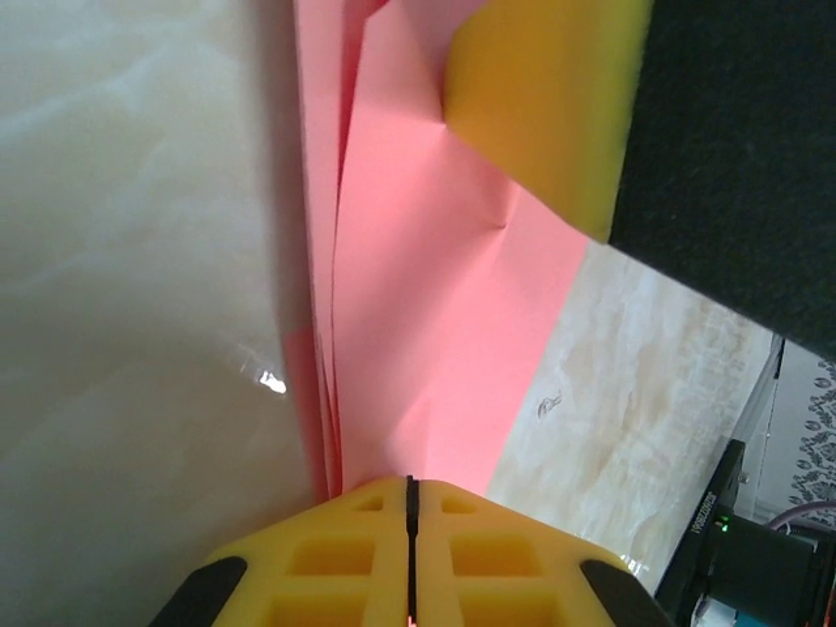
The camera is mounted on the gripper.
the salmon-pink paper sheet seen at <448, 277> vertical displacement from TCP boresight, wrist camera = 3.5 centimeters up.
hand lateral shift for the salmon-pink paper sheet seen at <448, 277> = 0.7 centimeters to the right.
